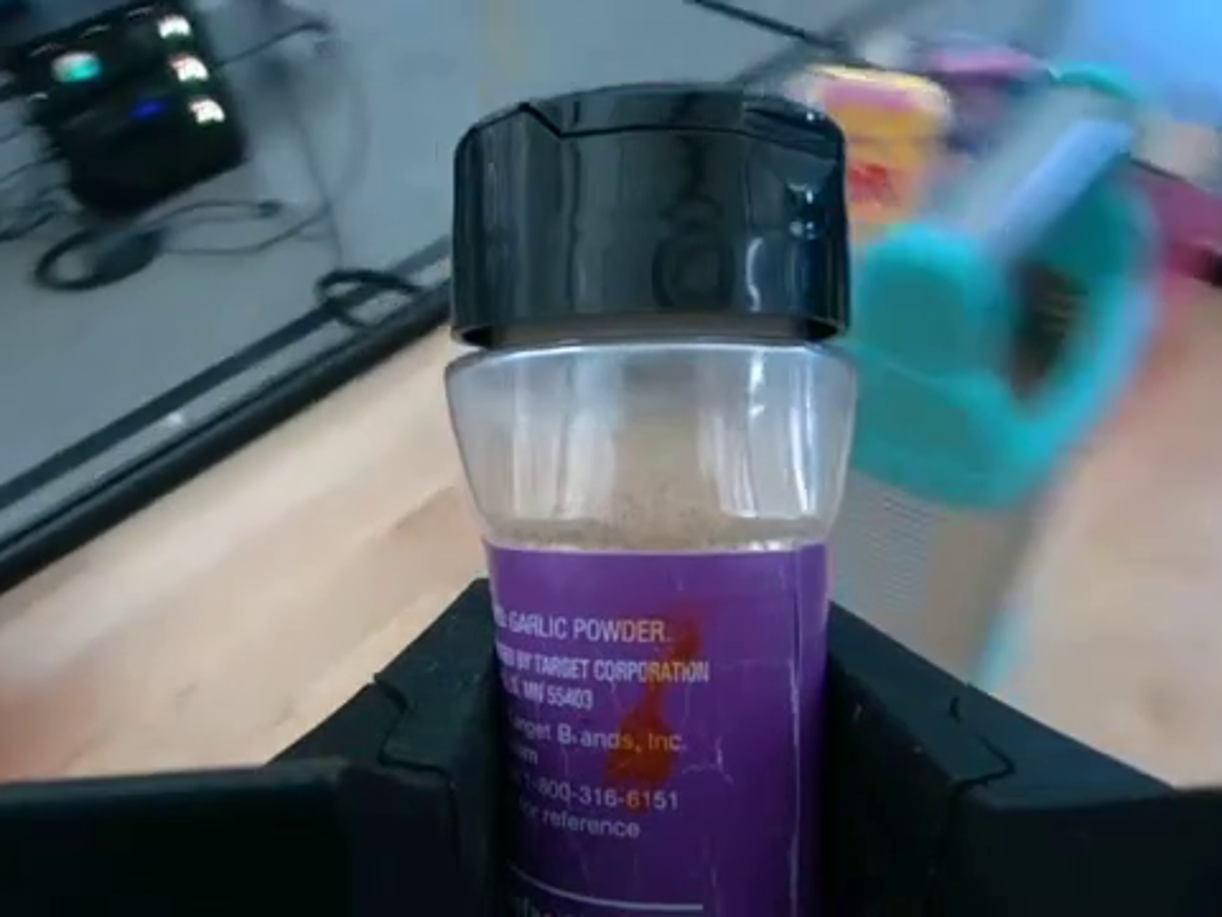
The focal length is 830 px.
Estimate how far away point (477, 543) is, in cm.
43.4
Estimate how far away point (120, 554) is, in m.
0.440
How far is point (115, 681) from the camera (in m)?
0.393
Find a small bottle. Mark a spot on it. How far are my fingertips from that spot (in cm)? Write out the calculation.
Where the fingertips would meet: at (643, 611), depth ≈ 11.0 cm
Small bottle: at (653, 390), depth ≈ 7.2 cm
Ahead = object depth − fingertip depth = 7.2 − 11.0 = -3.8 cm
Right of the fingertips ≈ -0.3 cm
Down from the fingertips ≈ -2.6 cm
Total distance = √(ahead² + right² + down²) = √((-3.8)² + (-0.3)² + (-2.6)²) = 4.6 cm
